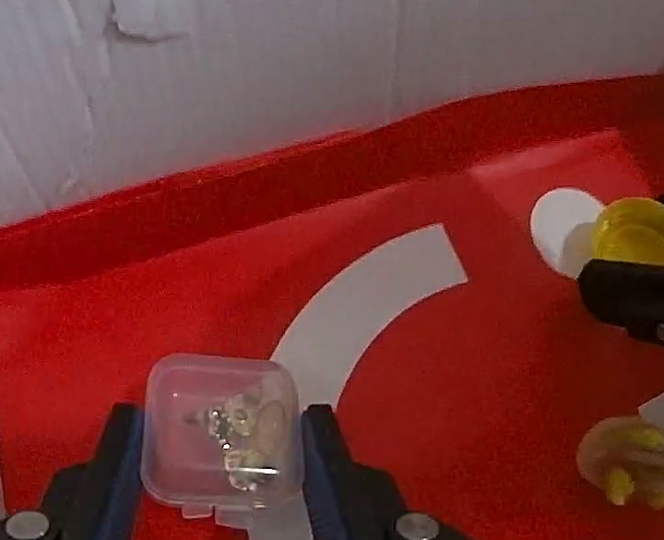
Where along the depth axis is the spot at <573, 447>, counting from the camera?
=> Roughly 0.141 metres from the viewpoint.
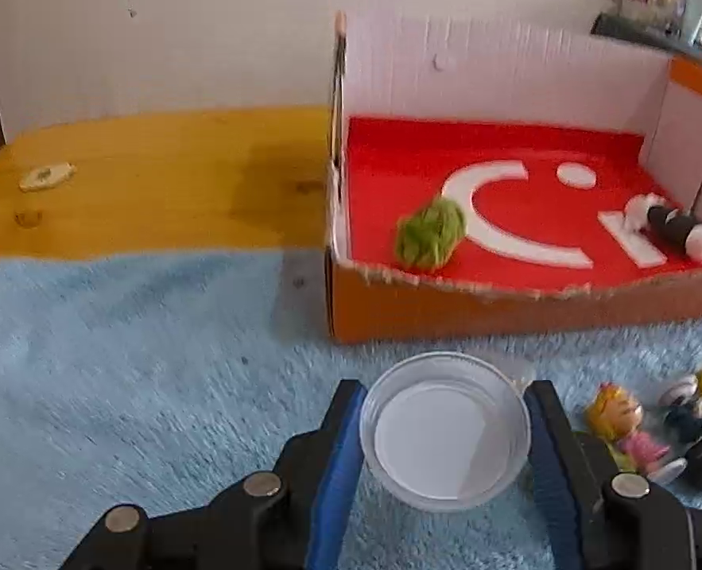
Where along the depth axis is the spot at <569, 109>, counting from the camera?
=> Roughly 0.339 metres from the viewpoint.
